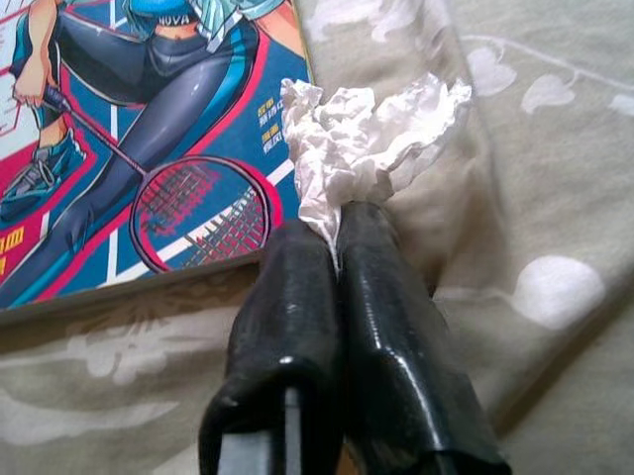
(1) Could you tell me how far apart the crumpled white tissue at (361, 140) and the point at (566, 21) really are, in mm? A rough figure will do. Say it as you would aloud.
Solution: eighty-eight millimetres
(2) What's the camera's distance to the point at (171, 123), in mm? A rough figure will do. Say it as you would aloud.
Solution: one hundred thirty-nine millimetres
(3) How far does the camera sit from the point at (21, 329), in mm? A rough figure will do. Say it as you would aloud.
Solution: one hundred thirty millimetres
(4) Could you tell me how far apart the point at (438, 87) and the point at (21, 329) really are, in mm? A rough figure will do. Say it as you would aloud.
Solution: one hundred fifty-seven millimetres
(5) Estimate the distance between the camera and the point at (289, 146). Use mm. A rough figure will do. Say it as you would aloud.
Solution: one hundred twenty-five millimetres
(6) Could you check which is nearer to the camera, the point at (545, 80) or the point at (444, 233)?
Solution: the point at (444, 233)
